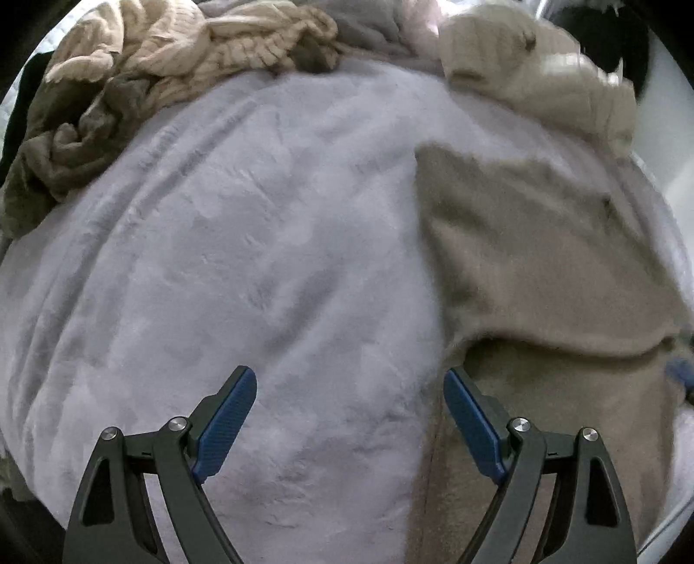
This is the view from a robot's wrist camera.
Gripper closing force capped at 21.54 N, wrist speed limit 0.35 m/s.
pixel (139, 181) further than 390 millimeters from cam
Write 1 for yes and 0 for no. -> 0
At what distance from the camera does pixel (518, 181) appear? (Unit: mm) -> 189
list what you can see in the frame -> gripper fingers, lavender-grey blanket, brown folded cloth, bunched-up fabrics
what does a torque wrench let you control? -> how tight a fastener gets
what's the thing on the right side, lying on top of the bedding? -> It's a brownish piece of soft cloth, partly folded over.
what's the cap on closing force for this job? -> The closing force is capped at 21.54 N.
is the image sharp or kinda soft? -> It's a bit soft and blurry, without much fine detail.
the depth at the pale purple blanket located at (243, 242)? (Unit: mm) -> 168
